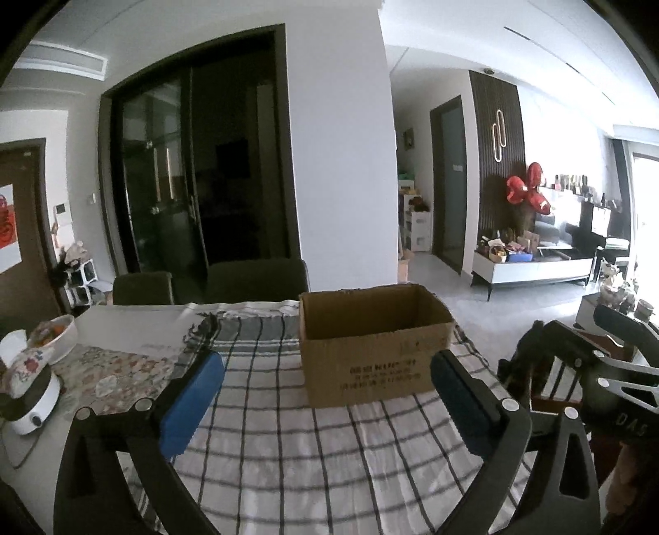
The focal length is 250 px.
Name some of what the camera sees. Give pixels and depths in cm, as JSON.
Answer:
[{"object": "checked cloth", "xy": [313, 457], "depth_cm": 30.1}, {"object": "low white cabinet", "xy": [535, 267], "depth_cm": 192.8}]

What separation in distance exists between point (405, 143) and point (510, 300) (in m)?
3.285

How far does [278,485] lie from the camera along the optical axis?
0.254 m

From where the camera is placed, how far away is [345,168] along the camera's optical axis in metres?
1.337

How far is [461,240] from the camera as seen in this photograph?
2680 mm

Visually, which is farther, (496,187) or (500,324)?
(496,187)

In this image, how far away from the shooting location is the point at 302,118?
121.9 centimetres

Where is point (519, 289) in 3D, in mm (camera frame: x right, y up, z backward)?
(2131, -101, -2215)

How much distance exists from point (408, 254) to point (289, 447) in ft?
6.518

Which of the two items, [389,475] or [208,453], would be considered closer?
[389,475]

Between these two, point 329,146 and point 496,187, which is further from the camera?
point 496,187

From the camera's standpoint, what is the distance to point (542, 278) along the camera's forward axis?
6.515ft

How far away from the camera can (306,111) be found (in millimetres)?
1204

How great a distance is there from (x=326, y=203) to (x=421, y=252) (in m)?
2.596

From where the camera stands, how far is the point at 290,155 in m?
1.301

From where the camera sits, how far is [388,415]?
36.4 centimetres

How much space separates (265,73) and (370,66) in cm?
68.3

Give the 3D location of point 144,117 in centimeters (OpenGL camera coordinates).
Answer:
(-135.2, 120.3, -121.6)
